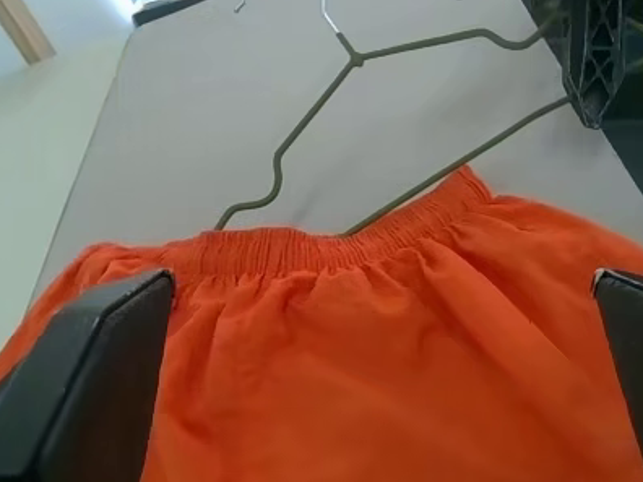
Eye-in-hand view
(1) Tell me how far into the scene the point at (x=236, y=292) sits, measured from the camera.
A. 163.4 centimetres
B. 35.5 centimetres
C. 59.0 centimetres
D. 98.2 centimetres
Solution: B. 35.5 centimetres
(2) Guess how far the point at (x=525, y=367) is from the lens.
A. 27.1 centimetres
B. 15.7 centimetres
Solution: A. 27.1 centimetres
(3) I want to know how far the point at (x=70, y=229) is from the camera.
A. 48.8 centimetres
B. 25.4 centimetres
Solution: A. 48.8 centimetres
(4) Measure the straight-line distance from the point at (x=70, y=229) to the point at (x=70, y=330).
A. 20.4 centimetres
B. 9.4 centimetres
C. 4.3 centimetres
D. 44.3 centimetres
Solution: D. 44.3 centimetres
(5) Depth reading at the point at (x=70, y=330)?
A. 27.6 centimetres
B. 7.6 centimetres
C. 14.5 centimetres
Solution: B. 7.6 centimetres
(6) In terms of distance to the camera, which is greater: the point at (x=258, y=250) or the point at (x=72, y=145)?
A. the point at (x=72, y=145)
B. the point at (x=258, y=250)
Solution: A. the point at (x=72, y=145)
